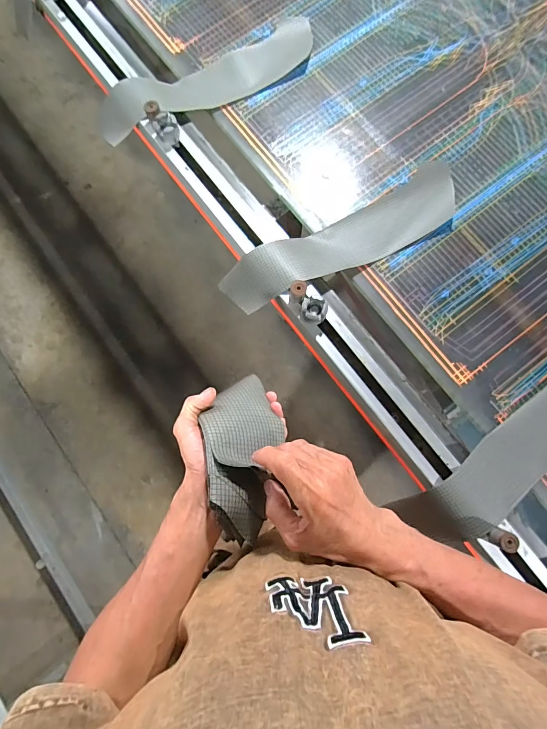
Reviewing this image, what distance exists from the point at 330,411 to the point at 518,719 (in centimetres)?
104.8

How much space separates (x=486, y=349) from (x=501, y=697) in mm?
465

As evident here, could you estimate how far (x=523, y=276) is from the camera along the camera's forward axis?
56.9 centimetres

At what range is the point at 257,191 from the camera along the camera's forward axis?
2.128 feet

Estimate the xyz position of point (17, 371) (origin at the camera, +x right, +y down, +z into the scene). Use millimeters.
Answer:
(-871, 24, 1224)

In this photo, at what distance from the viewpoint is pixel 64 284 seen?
1.285m

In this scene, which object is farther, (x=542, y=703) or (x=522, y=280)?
(x=522, y=280)

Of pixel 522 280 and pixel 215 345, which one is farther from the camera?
pixel 215 345

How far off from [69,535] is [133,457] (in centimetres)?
30.0

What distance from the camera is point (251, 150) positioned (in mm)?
607

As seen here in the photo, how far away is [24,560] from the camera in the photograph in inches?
46.41

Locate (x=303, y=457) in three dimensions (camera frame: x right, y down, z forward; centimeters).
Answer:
(2.6, 8.2, 31.9)

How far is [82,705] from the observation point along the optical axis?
0.267 meters

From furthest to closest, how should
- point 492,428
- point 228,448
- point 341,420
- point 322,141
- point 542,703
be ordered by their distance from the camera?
point 341,420, point 322,141, point 492,428, point 228,448, point 542,703

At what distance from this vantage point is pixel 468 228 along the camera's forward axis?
0.584 metres

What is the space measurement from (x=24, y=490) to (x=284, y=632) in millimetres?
1217

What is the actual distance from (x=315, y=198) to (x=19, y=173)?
128.0 centimetres

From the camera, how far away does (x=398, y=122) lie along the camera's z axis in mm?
615

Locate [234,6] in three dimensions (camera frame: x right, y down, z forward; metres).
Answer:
(-0.070, -0.650, 0.652)

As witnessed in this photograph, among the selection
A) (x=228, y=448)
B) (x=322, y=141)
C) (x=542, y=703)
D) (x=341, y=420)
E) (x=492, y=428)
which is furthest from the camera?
(x=341, y=420)

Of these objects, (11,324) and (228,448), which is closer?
(228,448)

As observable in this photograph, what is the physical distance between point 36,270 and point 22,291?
0.090 m

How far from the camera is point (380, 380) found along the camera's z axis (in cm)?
51.6
